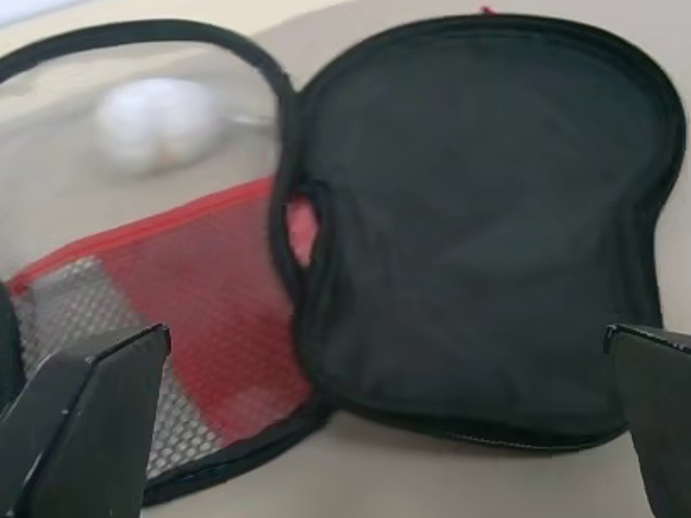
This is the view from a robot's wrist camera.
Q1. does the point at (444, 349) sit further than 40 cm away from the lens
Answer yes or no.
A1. no

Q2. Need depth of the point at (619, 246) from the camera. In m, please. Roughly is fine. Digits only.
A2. 0.25

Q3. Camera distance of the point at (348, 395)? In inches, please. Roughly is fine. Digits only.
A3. 8

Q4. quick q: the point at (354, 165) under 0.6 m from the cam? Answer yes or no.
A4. yes

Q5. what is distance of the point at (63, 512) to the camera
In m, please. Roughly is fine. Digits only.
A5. 0.06

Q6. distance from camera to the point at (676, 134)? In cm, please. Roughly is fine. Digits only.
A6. 29

